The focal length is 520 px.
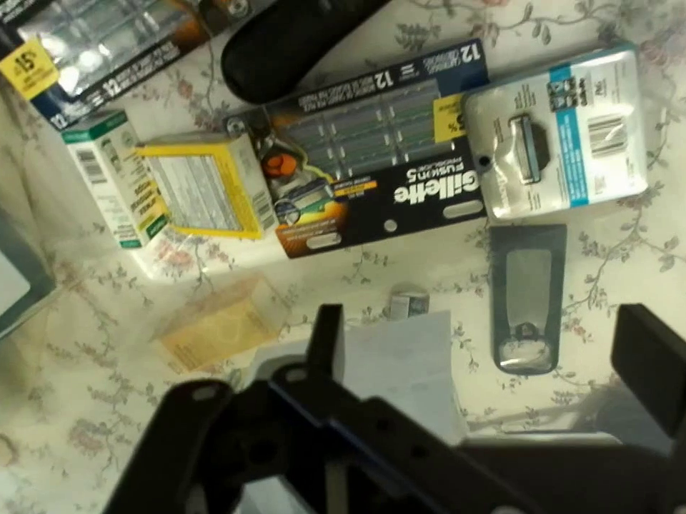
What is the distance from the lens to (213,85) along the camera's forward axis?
41.5cm

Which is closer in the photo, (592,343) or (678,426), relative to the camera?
(678,426)

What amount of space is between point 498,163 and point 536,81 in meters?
0.060

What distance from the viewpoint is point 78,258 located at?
1.755 ft

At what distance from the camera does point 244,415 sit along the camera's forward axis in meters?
0.113

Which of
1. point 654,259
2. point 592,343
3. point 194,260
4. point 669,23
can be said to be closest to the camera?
point 669,23

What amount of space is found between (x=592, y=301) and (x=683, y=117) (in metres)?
0.165

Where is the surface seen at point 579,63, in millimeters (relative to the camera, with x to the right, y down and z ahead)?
(148, -121, 318)

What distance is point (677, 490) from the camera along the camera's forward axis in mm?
70

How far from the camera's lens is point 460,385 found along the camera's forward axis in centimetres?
51.4

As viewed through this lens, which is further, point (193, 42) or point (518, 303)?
point (518, 303)

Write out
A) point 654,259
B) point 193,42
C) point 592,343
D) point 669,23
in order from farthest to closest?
point 592,343, point 654,259, point 193,42, point 669,23

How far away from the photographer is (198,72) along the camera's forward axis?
411 mm

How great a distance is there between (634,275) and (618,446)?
0.380 metres

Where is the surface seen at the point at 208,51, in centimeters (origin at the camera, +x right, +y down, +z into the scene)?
(-9.9, -15.3, 40.0)

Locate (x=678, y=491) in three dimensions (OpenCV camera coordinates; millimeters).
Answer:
(47, 33, 70)

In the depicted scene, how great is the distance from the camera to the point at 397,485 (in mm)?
79

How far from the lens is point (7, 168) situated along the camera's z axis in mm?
461

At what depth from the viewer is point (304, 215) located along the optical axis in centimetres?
44.2

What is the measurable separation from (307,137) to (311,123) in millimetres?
12

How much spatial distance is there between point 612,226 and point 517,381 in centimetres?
17.8

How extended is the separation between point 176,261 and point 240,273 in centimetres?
6.5

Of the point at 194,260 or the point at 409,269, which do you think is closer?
the point at 409,269
